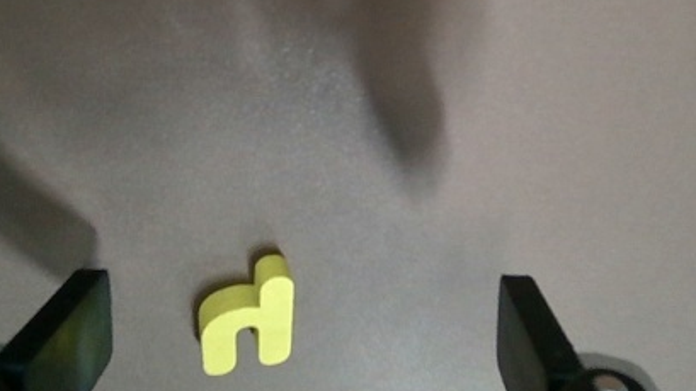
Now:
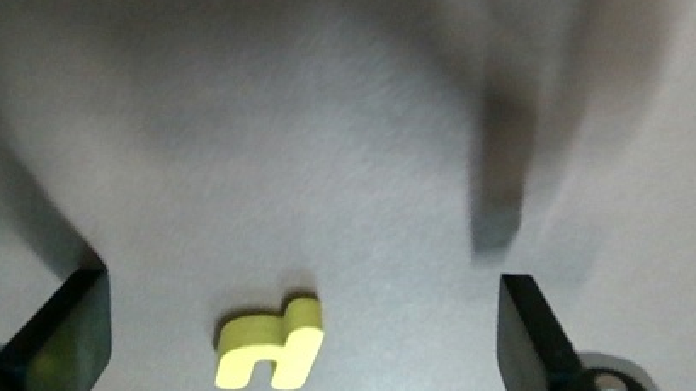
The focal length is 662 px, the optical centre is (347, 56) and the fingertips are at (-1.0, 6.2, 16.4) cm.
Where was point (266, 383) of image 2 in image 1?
[254, 359]
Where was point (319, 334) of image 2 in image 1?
[290, 285]
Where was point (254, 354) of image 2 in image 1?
[233, 321]
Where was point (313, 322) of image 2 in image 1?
[282, 274]
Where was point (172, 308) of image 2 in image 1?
[146, 289]
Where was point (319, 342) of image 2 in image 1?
[292, 297]
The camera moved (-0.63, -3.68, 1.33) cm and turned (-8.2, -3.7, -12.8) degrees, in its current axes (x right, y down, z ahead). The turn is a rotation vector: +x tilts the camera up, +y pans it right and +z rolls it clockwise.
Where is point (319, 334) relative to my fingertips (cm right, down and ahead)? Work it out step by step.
Match in image 1: (290, 285)
Lens distortion: small
With the camera's turn undone = (290, 285) rotated by (8.2, 3.7, 12.8) degrees = (297, 170)
Shift in y = 170 - 334 = -164 px
Pixels from centre = 170 - 56 = 114 px
Depth = (focal length * move down - pixels from centre * move ahead) / shift = (662 * (-3.68) - 114 * 1.33) / (-164) = (-2436.16 - 151.62) / (-164) = -2587.78 / (-164) = 15.8 cm
Right of the camera = (x - centre x) * depth / focal length = (319 - 347) * 15.8 / 662 = -0.7 cm
Down from the camera = (y - centre y) * depth / focal length = (334 - 56) * 15.8 / 662 = 6.6 cm
From the fingertips = (right, down, depth) - fingertips = (-0.7, 6.6, 15.8) - (-1.0, 6.2, 16.4) = (0.3, 0.4, -0.6) cm
If I closed now, would that point be between the fingertips? yes
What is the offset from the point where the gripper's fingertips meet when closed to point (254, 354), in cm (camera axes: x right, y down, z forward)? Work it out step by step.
Match in image 1: (233, 321)
Lens distortion: small
With the camera's turn undone = (233, 321) rotated by (8.2, 3.7, 12.8) degrees = (238, 190)
Shift in y = 190 - 354 = -164 px
Pixels from centre = 190 - 56 = 134 px
Depth = (focal length * move down - pixels from centre * move ahead) / shift = (662 * (-3.68) - 134 * 1.33) / (-164) = (-2436.16 - 178.22) / (-164) = -2614.38 / (-164) = 15.9 cm
Right of the camera = (x - centre x) * depth / focal length = (254 - 347) * 15.9 / 662 = -2.2 cm
Down from the camera = (y - centre y) * depth / focal length = (354 - 56) * 15.9 / 662 = 7.2 cm
From the fingertips = (right, down, depth) - fingertips = (-2.2, 7.2, 15.9) - (-1.0, 6.2, 16.4) = (-1.2, 1.0, -0.5) cm
If I closed now, would that point be between the fingertips? yes
